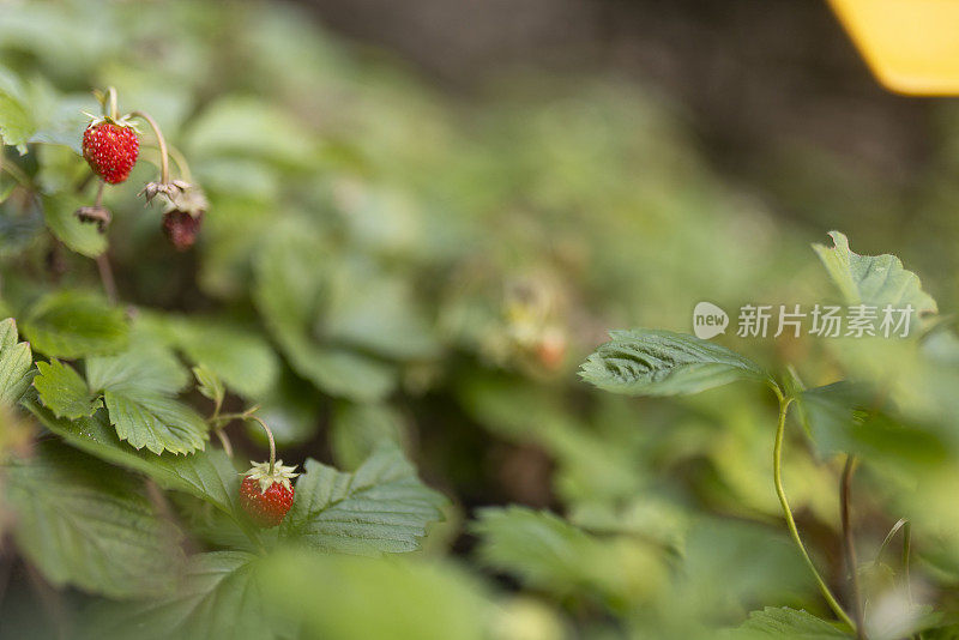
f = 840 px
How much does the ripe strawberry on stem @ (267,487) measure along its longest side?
~0.9 in
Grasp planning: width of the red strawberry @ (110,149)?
~0.5 in
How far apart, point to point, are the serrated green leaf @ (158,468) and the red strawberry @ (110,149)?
~2.8 in
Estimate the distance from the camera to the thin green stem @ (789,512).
~6.8 in
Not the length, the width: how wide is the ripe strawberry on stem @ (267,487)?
~0.4 in
